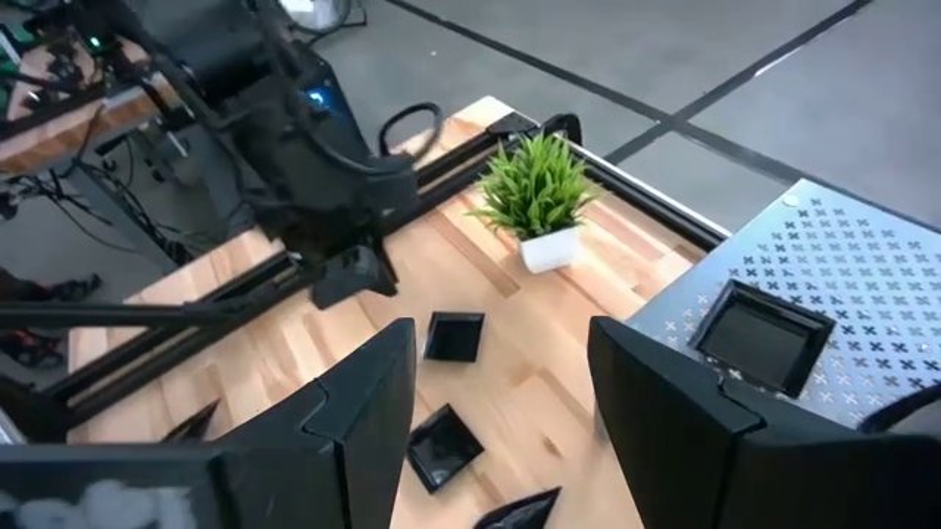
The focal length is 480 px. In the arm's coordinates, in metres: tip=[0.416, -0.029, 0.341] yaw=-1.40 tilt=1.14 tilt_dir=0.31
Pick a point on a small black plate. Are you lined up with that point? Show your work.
Small black plate: pixel (446, 447)
Going straight down, the gripper lands: below the picture
Error right in the picture ≈ -0.130 m
Error up in the picture ≈ 0.120 m
Picture right, in the arm's axes = (cos(yaw), sin(yaw)) = (cos(-1.40), sin(-1.40)) = (0.170, -0.985)
Picture up, in the arm's axes = (-sin(yaw), cos(yaw)) = (0.985, 0.170)
Move = error right × picture right + error up × picture up = -0.130 × (0.170, -0.985) + 0.120 × (0.985, 0.170) = (0.096, 0.148) m
Target = tip + move = (0.416, -0.029) + (0.096, 0.148) = (0.512, 0.119) m
Distance to move = √(0.096² + 0.148²) = 0.176 m
Lined up (within 0.02 m)? 0.176 ≥ 0.02, so no
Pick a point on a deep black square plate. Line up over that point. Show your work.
Deep black square plate: pixel (762, 335)
Going straight down, the gripper lands: below the picture
Error right in the picture ≈ 0.121 m
Error up in the picture ≈ 0.108 m
Picture right, in the arm's axes = (cos(yaw), sin(yaw)) = (cos(-1.40), sin(-1.40)) = (0.170, -0.985)
Picture up, in the arm's axes = (-sin(yaw), cos(yaw)) = (0.985, 0.170)
Move = error right × picture right + error up × picture up = 0.121 × (0.170, -0.985) + 0.108 × (0.985, 0.170) = (0.127, -0.101) m
Target = tip + move = (0.416, -0.029) + (0.127, -0.101) = (0.543, -0.130) m
Distance to move = √(0.127² + (-0.101)²) = 0.162 m
Lined up already (within 0.02 m)? 0.162 ≥ 0.02, so no
